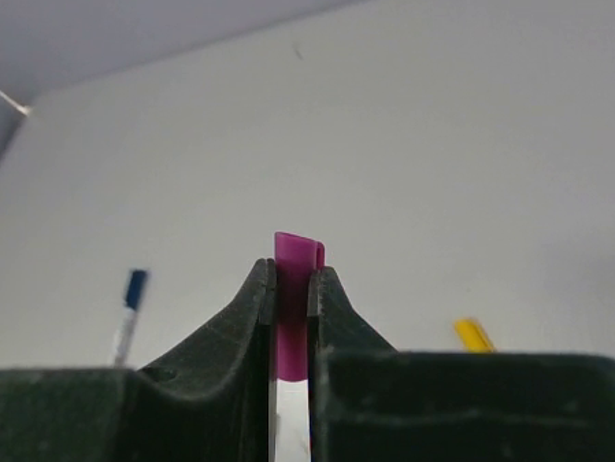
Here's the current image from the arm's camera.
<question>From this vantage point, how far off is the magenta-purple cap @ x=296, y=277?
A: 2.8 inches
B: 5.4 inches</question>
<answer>B</answer>
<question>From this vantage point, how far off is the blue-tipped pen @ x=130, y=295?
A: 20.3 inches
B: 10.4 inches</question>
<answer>A</answer>
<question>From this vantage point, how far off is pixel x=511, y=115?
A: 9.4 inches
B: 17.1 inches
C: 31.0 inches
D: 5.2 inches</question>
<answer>B</answer>
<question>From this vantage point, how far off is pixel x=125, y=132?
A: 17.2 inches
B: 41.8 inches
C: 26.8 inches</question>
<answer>C</answer>
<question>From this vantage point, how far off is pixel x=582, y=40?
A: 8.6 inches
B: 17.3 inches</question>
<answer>B</answer>
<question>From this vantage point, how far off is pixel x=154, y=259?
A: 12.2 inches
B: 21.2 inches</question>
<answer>B</answer>
